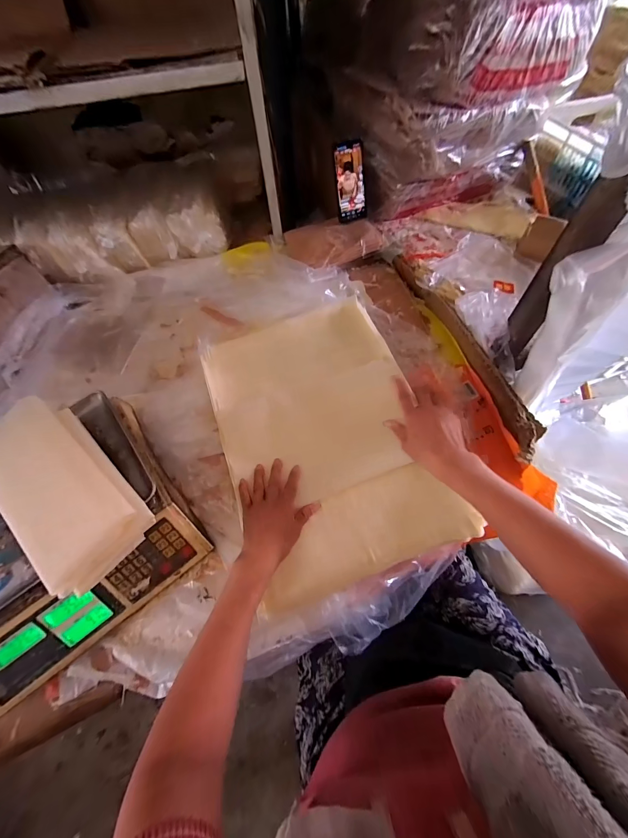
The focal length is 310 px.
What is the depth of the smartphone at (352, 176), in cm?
75.9
